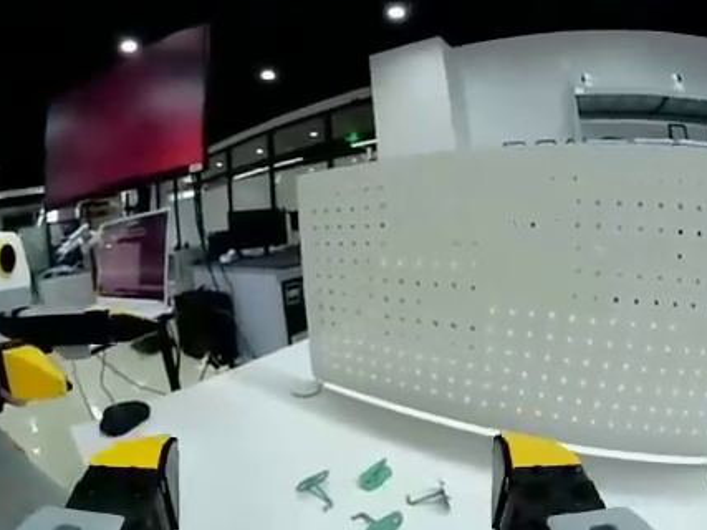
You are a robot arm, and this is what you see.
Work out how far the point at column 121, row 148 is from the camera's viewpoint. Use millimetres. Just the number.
649
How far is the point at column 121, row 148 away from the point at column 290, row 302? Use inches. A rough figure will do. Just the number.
75
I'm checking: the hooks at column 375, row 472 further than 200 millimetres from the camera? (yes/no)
Yes
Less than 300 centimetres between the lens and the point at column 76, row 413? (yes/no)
Yes
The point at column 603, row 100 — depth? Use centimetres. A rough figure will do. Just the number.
164
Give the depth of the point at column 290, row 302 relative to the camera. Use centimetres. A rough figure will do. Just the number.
248
